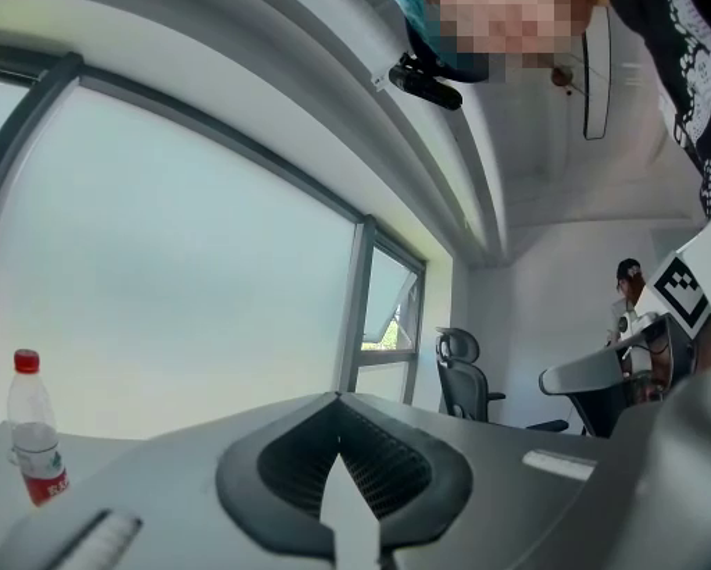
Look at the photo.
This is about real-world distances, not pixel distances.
1. How far apart, point to point, are point 438,344 and point 293,228? No need to be exact. Spell it out.
thirty-six inches
2. Depth ordering question: point 252,142 in front of point 470,257 relative to the camera?
yes
3. Has point 336,195 got more than 90 inches of space between it and the camera?
no
4. what is distance of point 156,282 to the camera
No need to be exact. Spell it out.
twenty-one inches
5. Check: point 293,228 nearer than 19 inches to camera?
no
